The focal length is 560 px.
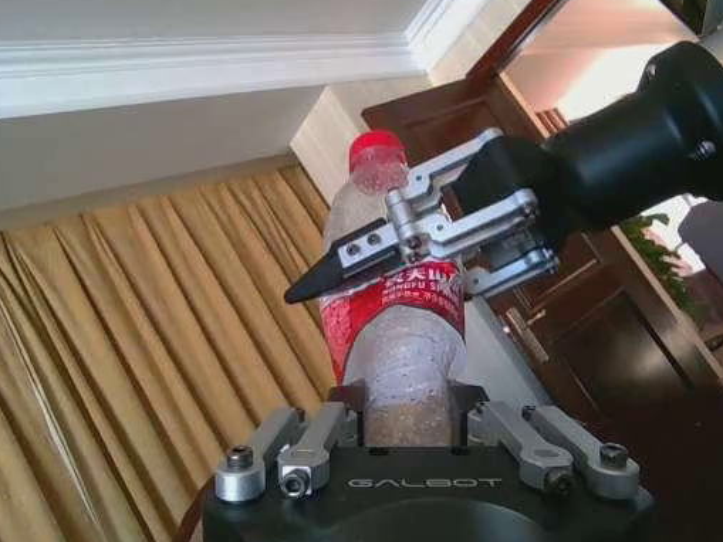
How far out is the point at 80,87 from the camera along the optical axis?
6.043ft

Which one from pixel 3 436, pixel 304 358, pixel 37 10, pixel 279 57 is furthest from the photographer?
pixel 304 358

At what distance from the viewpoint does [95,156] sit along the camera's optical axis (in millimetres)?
2102

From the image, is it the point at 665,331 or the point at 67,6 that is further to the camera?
the point at 665,331

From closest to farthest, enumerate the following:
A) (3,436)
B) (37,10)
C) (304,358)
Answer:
1. (37,10)
2. (3,436)
3. (304,358)

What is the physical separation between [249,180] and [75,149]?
120.1cm

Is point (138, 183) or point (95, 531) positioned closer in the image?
point (95, 531)

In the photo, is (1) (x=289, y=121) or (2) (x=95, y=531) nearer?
(2) (x=95, y=531)

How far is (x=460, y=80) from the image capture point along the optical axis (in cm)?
264.0

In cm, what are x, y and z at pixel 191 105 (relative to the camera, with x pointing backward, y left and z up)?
(-211.0, 63.7, 62.0)

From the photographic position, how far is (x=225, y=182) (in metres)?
3.045

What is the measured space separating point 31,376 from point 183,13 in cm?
144.7

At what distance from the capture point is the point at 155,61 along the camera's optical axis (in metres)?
2.044

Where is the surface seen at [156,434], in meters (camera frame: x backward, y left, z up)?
(-2.278, 0.824, -0.663)

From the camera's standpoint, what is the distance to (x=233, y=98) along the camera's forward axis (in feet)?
7.273

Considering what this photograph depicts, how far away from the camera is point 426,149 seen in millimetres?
2351

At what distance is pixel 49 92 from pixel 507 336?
180.8cm

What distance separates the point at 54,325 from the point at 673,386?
2547mm

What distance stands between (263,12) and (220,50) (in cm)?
22.7

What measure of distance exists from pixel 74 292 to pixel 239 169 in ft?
3.479

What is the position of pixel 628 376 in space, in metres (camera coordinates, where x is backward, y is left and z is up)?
(-2.236, -1.087, -0.431)

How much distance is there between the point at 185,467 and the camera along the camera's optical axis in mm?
2273

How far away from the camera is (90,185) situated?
7.471 feet
